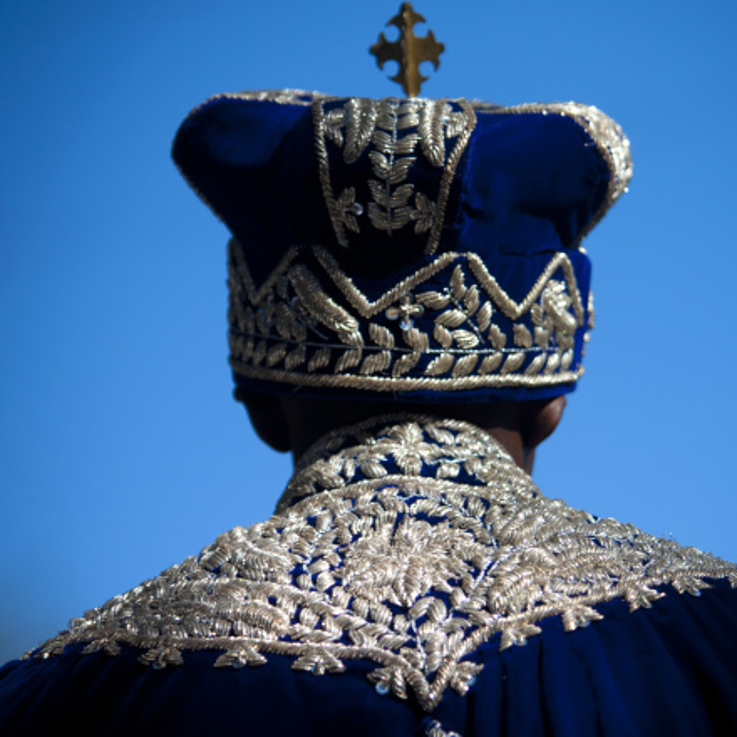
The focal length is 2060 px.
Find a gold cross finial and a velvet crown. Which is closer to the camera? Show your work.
Gold cross finial: pixel (407, 49), depth ≈ 125.9 cm
Velvet crown: pixel (406, 240), depth ≈ 105.2 cm
Comparison: 105.2 < 125.9
Answer: velvet crown
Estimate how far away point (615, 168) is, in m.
1.09
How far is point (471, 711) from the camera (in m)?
0.88
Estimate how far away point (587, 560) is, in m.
0.94
